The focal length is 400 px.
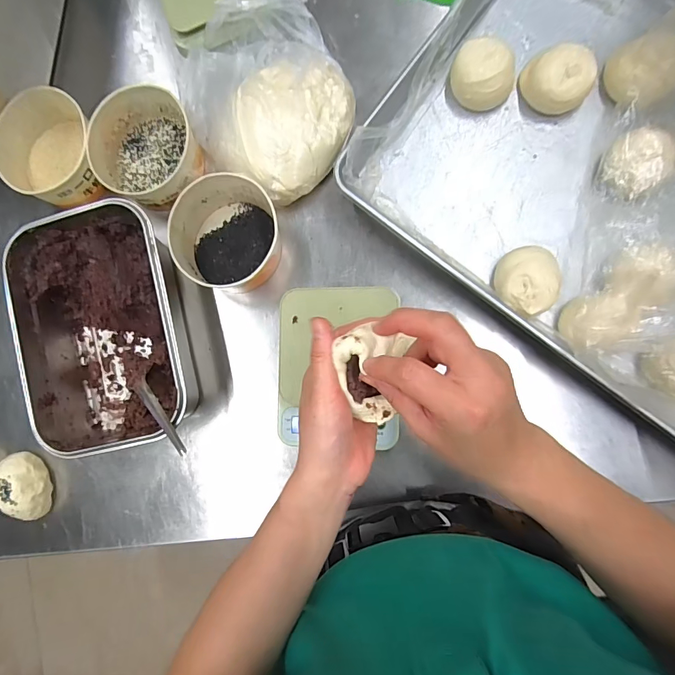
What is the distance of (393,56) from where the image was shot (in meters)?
0.55

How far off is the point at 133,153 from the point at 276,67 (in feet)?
0.68

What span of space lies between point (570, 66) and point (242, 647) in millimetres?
651

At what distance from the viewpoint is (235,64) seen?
52.4cm

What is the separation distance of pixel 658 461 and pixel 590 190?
0.31 meters

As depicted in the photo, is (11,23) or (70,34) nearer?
(11,23)

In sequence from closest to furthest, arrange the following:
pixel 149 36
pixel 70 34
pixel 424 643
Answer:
pixel 424 643 → pixel 70 34 → pixel 149 36

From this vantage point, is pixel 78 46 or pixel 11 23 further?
pixel 78 46

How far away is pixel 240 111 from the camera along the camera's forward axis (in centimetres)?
48.1

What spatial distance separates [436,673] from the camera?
188mm

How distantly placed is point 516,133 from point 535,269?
0.600 feet

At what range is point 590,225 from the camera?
48.4cm

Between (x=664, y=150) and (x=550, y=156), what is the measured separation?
0.10 meters

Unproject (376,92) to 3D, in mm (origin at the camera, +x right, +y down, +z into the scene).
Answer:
(42, -298, 534)

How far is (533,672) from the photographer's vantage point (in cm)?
18.2

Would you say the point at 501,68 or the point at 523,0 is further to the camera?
the point at 523,0

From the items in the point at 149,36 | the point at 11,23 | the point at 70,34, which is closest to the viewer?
the point at 11,23

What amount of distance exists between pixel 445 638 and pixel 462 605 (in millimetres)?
26

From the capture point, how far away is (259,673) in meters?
0.27

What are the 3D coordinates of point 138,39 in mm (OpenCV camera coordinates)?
(-335, -484, 673)

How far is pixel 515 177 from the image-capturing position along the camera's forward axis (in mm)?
522

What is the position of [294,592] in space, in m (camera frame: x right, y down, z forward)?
(-0.035, 0.197, 0.285)

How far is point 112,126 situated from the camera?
0.49 metres
